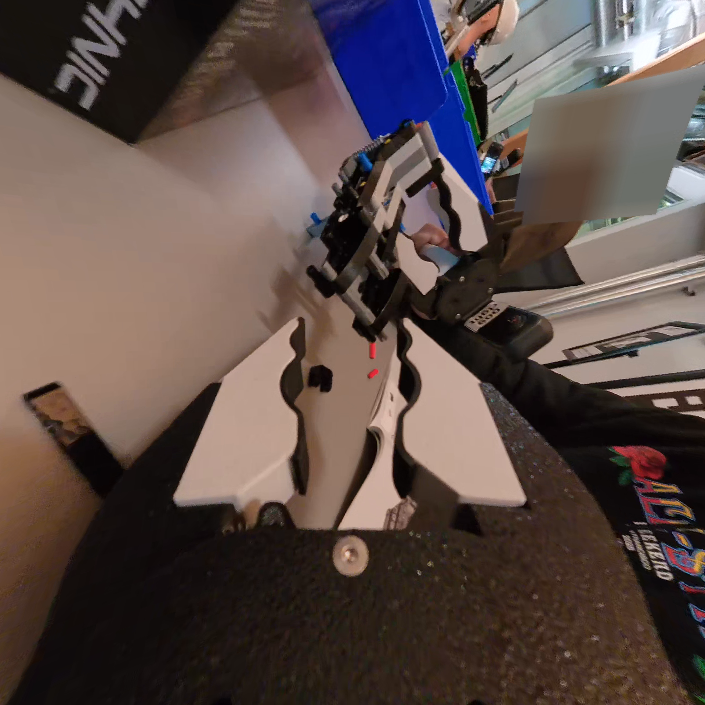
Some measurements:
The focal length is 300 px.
Quick one: the pale counter @ <133, 267> nearer the lens than the open instruction booklet @ <378, 431>? Yes
Quick one: point <503, 461> nearer the lens than point <183, 594>? No
Quick one: point <258, 89> nearer the lens than point <22, 544>? No
